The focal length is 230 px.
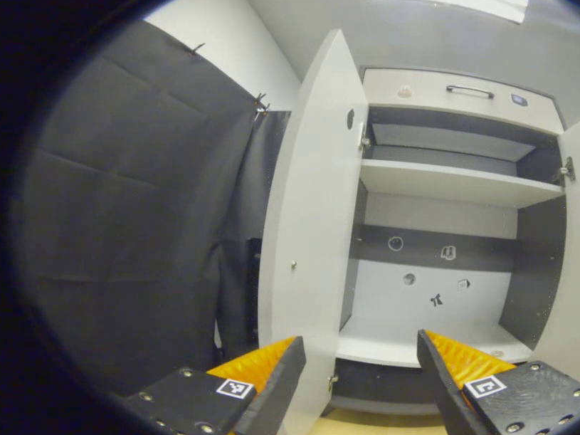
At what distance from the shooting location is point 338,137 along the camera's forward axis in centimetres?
29.6

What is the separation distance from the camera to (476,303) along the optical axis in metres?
0.477

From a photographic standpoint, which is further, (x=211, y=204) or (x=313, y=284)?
(x=211, y=204)

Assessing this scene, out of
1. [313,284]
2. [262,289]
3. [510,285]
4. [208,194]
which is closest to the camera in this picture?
[262,289]

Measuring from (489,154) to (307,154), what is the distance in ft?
2.171

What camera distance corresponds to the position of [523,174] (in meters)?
0.405

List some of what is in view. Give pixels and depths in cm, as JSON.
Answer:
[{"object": "cabinet", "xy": [460, 91], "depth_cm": 34.4}]

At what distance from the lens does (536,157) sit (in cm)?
32.4

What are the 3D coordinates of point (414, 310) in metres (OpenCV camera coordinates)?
(0.365, 0.333, 0.569)

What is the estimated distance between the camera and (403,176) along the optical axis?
0.466m

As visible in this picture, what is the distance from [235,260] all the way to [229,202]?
301 mm

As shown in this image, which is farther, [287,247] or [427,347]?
[287,247]

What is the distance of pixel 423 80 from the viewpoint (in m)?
0.390

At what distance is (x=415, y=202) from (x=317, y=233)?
0.498 meters

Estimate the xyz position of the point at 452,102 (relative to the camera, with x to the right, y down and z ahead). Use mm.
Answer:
(339, -305, 352)

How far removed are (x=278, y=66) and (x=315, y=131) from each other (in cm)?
207.5

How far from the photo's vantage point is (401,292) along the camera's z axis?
598mm

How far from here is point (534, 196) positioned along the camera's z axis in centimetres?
31.5
